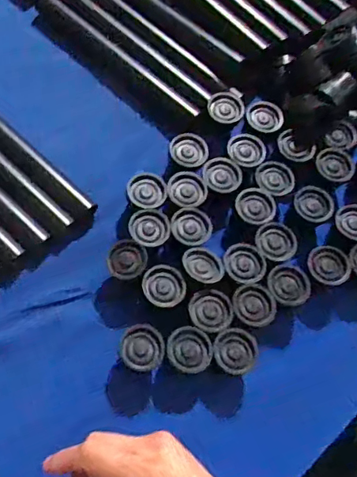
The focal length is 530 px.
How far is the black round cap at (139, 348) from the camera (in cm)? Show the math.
Edges: (142, 323), (142, 373)
Actual size ≈ 3.9 cm
Apparent size = 373 - 323 = 50 px
Depth = focal length * actual size / apparent size = 530 * 3.9 / 50 = 41.3 cm
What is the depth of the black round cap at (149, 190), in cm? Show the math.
Edges: (125, 190), (166, 190)
Actual size ≈ 3.7 cm
Apparent size = 166 - 125 = 41 px
Depth = focal length * actual size / apparent size = 530 * 3.7 / 41 = 47.8 cm
